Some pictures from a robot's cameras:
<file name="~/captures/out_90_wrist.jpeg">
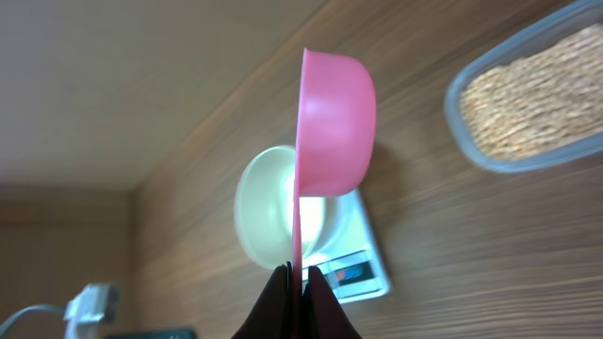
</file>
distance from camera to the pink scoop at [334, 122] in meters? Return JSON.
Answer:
{"result_m": 0.106}
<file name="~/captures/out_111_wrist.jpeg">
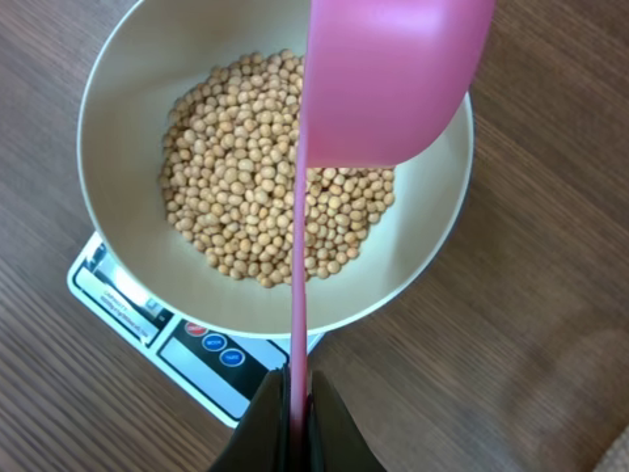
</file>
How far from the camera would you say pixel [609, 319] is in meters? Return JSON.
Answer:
{"result_m": 0.270}
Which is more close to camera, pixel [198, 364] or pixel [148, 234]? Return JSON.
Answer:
{"result": "pixel [148, 234]"}
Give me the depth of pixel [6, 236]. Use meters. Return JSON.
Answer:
{"result_m": 0.284}
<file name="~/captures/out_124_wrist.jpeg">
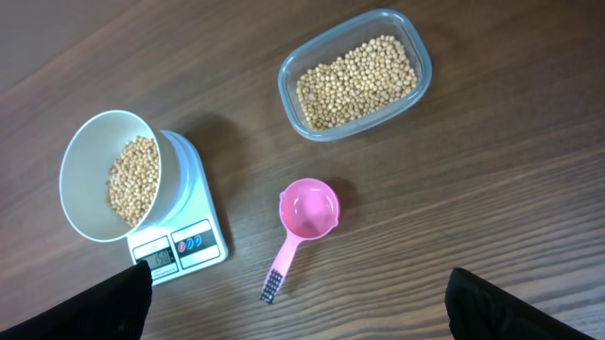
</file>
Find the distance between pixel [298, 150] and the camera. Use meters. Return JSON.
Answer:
{"result_m": 0.418}
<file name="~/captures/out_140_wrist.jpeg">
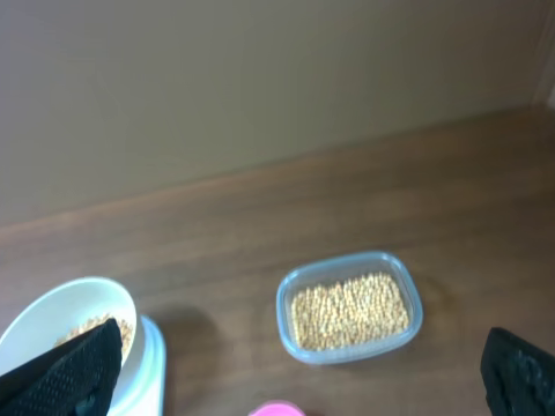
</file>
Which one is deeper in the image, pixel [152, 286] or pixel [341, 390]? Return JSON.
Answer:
{"result": "pixel [152, 286]"}
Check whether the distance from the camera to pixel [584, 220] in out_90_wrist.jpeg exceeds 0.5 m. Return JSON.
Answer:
{"result": false}
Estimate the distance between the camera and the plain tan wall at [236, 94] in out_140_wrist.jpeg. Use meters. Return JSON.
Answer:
{"result_m": 0.603}
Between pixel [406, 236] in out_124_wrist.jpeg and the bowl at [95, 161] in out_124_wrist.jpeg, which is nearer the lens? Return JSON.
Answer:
{"result": "pixel [406, 236] in out_124_wrist.jpeg"}
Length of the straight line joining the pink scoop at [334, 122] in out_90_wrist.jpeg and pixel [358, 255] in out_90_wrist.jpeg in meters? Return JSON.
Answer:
{"result_m": 0.346}
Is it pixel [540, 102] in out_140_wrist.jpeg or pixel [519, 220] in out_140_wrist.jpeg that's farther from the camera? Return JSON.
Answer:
{"result": "pixel [540, 102] in out_140_wrist.jpeg"}
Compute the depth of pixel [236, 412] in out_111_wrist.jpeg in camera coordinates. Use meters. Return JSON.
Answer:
{"result_m": 0.258}
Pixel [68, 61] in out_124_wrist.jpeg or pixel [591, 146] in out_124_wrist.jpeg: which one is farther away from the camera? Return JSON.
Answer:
{"result": "pixel [68, 61] in out_124_wrist.jpeg"}
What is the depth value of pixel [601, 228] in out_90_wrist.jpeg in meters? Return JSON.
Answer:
{"result_m": 0.279}
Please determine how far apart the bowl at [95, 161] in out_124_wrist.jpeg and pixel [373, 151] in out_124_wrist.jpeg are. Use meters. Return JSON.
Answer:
{"result_m": 0.391}
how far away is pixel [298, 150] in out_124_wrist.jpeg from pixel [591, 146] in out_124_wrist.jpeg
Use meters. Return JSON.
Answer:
{"result_m": 0.324}
